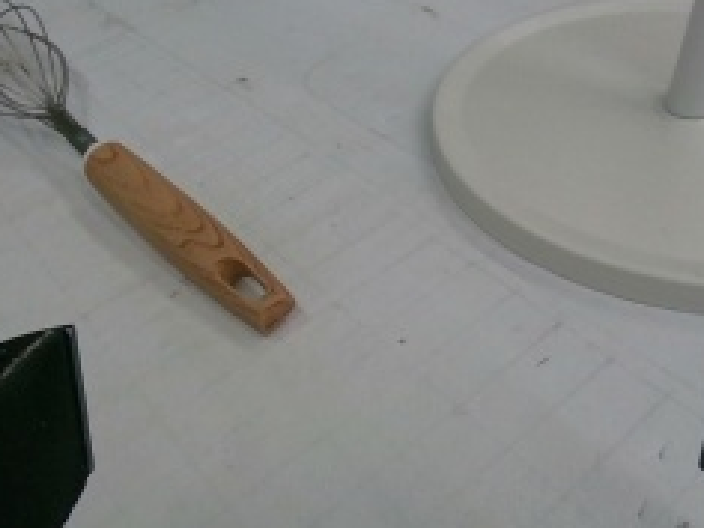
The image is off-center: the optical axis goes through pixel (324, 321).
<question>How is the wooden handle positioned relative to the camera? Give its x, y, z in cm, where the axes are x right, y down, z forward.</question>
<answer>(-6.3, -4.3, 24.3)</answer>
